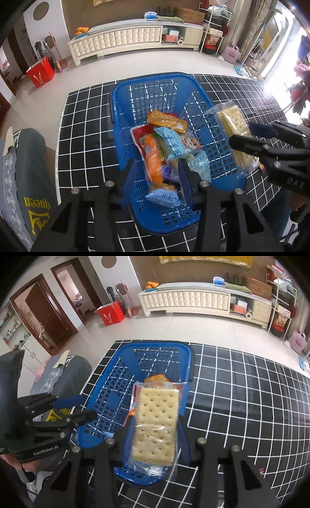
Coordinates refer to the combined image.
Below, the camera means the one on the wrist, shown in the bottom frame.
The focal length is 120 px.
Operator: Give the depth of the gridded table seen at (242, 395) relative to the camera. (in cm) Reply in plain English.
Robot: In camera coordinates, the gridded table seen at (242, 395) has a depth of 24.7 cm.
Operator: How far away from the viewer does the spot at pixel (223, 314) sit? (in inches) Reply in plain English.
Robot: The camera sees the spot at pixel (223, 314) at a depth of 39.7 in.
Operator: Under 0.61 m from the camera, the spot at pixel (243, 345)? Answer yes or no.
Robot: no
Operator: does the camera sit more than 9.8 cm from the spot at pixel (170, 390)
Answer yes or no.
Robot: yes
